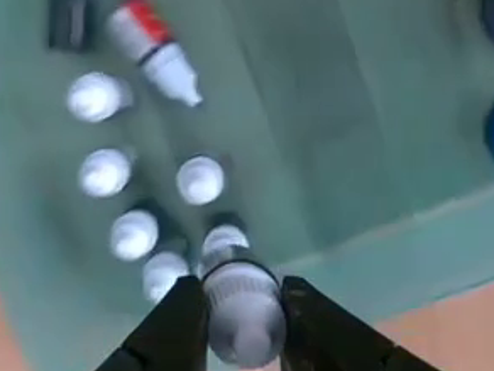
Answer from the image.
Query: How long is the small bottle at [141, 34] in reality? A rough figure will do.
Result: 5 centimetres
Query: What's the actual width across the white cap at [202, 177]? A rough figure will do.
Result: 2 centimetres
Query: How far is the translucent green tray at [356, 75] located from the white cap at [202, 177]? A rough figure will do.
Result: 8 centimetres
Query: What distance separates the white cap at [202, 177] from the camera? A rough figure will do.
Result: 21 centimetres
